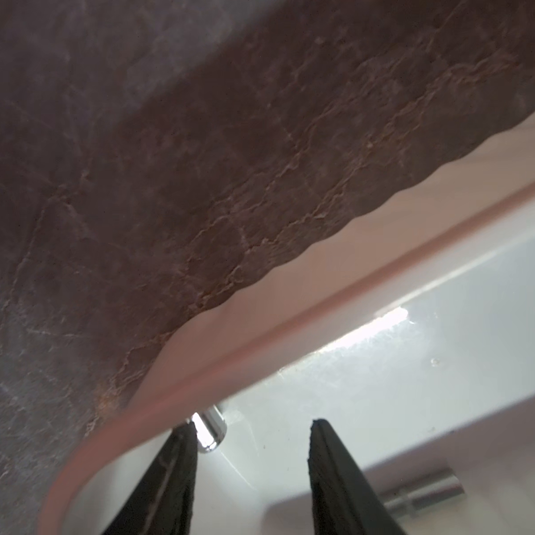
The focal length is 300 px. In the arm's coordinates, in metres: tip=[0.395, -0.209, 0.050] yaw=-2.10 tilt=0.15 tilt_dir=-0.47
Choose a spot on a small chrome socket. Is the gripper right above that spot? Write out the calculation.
Small chrome socket: pixel (211, 428)
Spot straight below the gripper: (252, 363)
Offset right in the picture ≈ -0.017 m
Offset up in the picture ≈ -0.019 m
Picture right, in the arm's axes = (cos(yaw), sin(yaw)) = (cos(-2.10), sin(-2.10)) = (-0.505, -0.863)
Picture up, in the arm's axes = (-sin(yaw), cos(yaw)) = (0.863, -0.505)
Move = offset right * picture right + offset up * picture up = -0.017 * (-0.505, -0.863) + (-0.019) * (0.863, -0.505) = (-0.008, 0.024) m
Target = tip + move = (0.395, -0.209) + (-0.008, 0.024) = (0.387, -0.185) m
Distance to move = sqrt((-0.008)^2 + 0.024^2) = 0.025 m
Lined up (within 0.02 m)? 0.025 >= 0.02, so no
